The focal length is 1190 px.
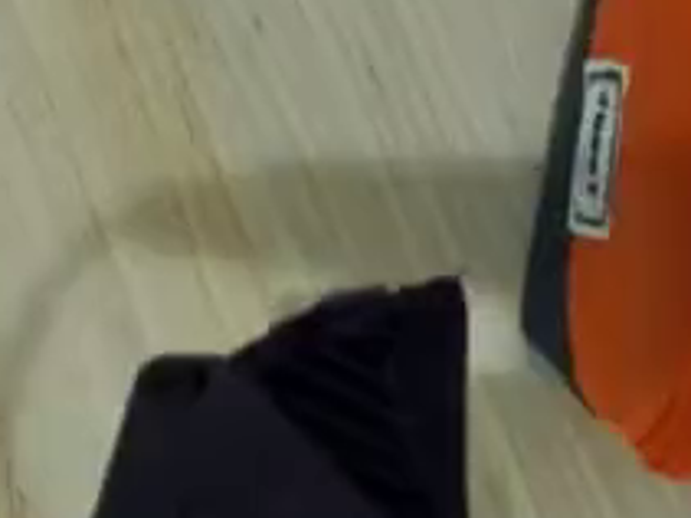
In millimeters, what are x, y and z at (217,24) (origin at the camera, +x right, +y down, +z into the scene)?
(-32, -60, 309)

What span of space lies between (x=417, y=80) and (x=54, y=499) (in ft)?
0.466

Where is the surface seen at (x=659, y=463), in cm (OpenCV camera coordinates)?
(6.5, 4.2, 24.1)

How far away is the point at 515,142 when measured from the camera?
0.969ft

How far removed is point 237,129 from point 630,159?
0.376 feet

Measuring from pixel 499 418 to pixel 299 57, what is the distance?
0.104m

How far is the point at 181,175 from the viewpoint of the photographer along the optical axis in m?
0.311

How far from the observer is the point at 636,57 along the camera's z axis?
0.233 m

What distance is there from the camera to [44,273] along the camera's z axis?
318 mm

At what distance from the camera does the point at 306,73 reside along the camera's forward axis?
30.5 cm

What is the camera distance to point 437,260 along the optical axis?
0.982 feet

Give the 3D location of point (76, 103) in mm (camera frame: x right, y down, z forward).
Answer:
(-68, -40, 316)

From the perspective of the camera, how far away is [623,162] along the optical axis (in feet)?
0.761

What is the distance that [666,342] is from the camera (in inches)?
8.76

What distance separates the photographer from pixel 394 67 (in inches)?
11.84
